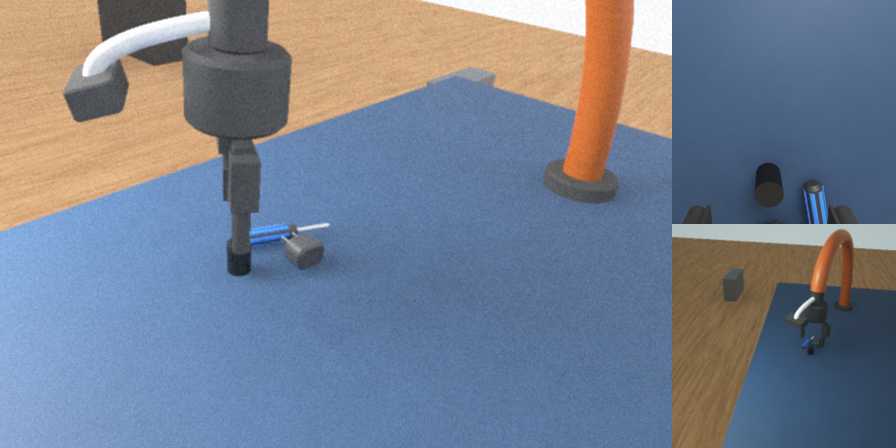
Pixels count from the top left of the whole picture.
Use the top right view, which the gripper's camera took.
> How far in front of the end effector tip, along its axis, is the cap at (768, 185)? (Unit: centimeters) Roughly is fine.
2
